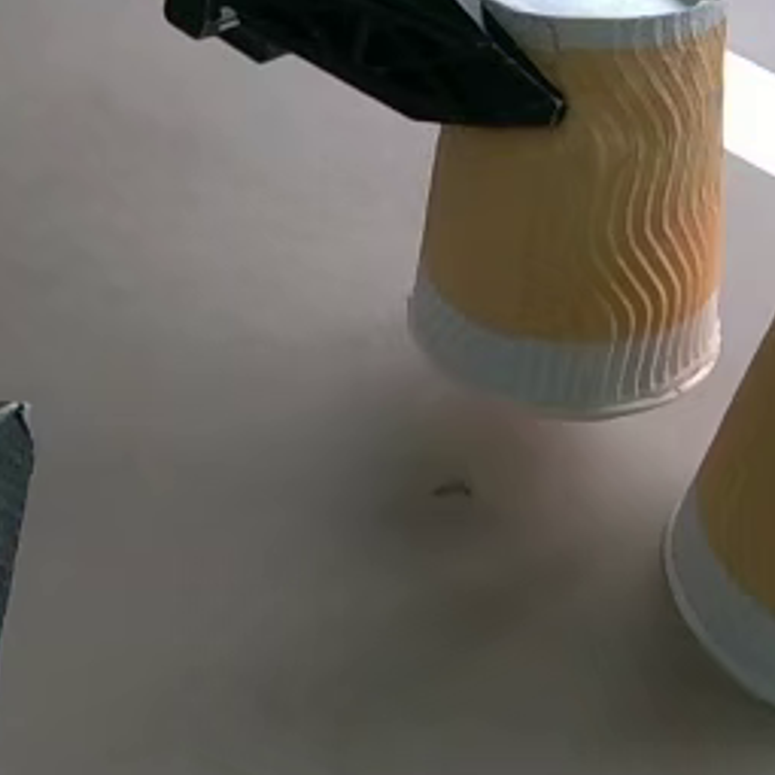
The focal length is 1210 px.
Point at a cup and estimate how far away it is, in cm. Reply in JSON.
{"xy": [566, 275], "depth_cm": 24.8}
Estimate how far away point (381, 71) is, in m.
0.24
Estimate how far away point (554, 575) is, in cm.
25.2
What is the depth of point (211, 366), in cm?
29.4
